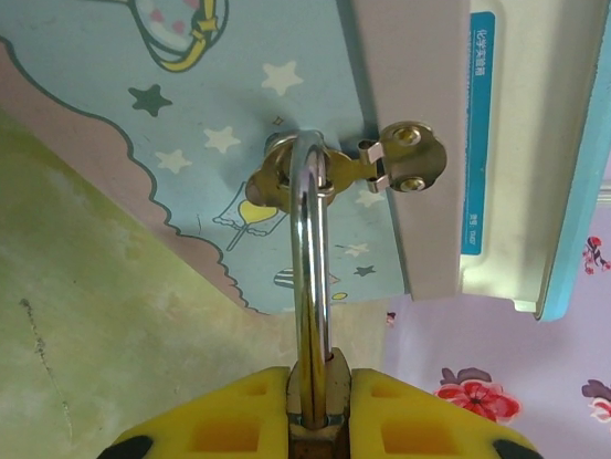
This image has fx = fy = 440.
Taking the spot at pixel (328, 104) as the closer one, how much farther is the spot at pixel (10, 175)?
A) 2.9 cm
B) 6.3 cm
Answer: A
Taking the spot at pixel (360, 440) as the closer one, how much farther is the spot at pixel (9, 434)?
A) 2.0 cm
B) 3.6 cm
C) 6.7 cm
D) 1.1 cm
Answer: B
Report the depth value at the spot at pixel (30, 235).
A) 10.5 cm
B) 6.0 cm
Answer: A
